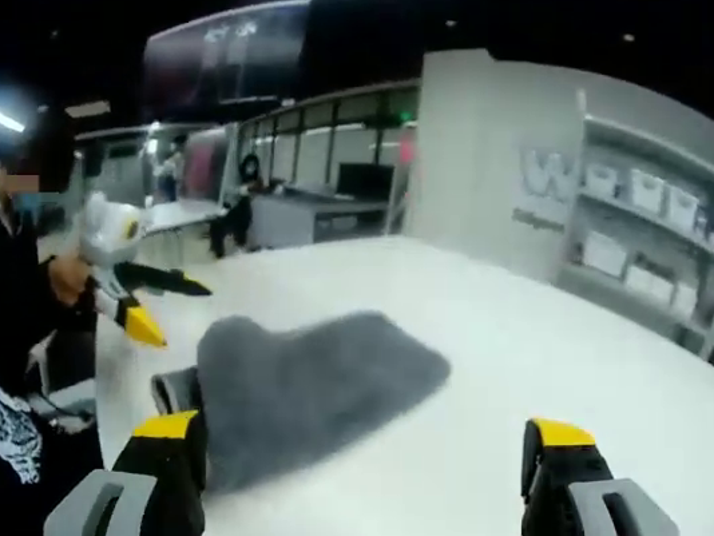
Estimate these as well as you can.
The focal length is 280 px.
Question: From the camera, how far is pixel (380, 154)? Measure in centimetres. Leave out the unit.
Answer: 382.6

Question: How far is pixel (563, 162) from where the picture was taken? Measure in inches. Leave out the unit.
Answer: 75.6

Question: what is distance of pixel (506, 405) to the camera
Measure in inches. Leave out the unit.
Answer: 12.0

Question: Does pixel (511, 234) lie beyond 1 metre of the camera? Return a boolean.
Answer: True

